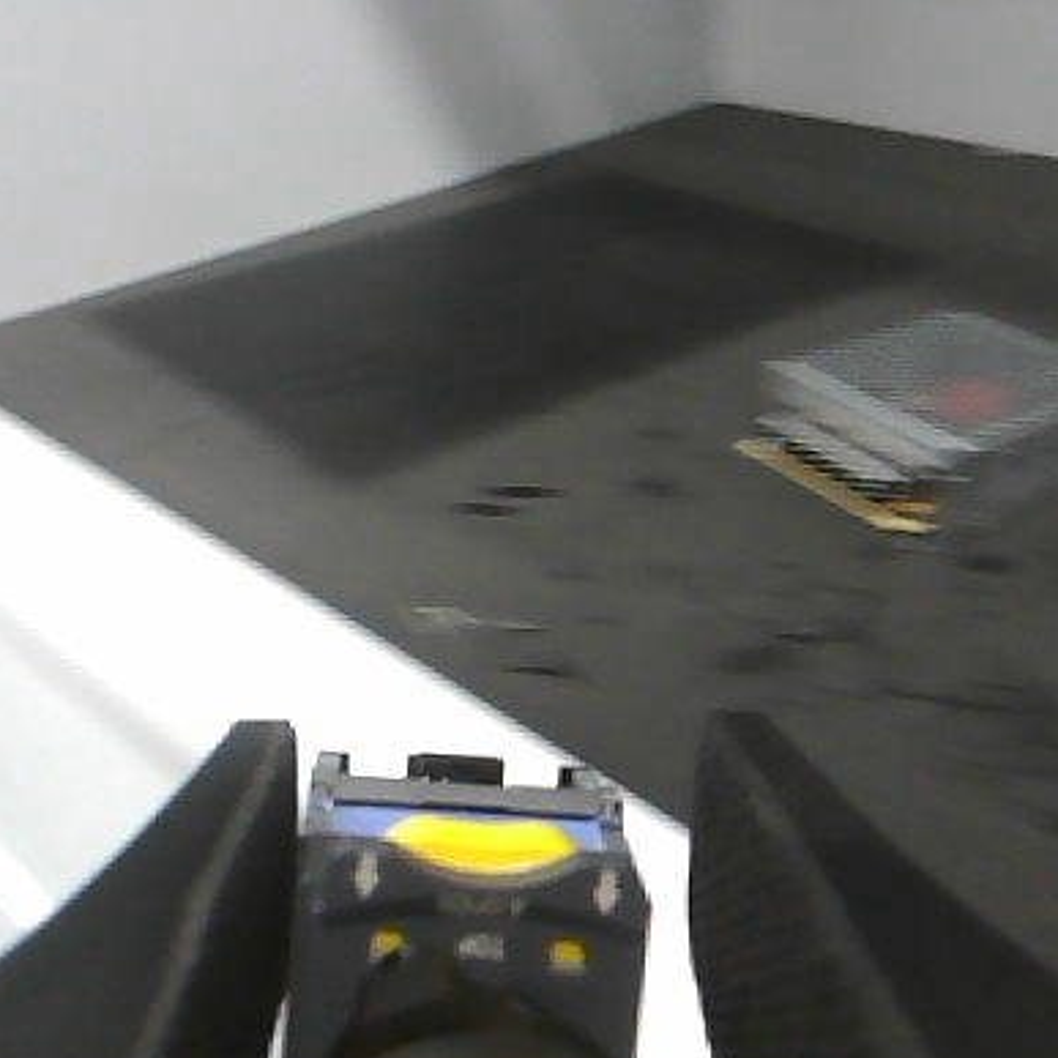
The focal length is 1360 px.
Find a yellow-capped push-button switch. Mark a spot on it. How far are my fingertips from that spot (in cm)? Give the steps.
Where the fingertips would meet: pixel (496, 817), depth ≈ 12.0 cm
Yellow-capped push-button switch: pixel (457, 843), depth ≈ 10.4 cm
Ahead = object depth − fingertip depth = 10.4 − 12.0 = -1.6 cm
Right of the fingertips ≈ -0.3 cm
Down from the fingertips ≈ -0.2 cm
Total distance = √(ahead² + right² + down²) = √((-1.6)² + (-0.3)² + (-0.2)²) = 1.6 cm
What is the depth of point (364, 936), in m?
0.10
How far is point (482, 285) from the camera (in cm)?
78.0
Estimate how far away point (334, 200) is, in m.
0.90
